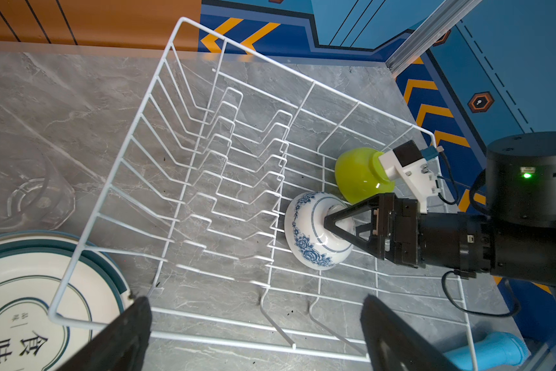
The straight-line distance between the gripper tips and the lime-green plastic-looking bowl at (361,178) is 12.8 inches.
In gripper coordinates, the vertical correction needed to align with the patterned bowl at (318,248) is 4.7 inches down.
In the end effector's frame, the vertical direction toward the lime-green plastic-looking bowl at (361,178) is down.
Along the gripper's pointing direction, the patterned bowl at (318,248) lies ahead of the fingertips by 6.6 inches.
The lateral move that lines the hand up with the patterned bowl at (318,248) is 3.4 inches to the right.
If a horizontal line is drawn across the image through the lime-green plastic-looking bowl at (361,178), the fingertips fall below it.
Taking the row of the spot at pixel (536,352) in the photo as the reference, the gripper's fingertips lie above it.
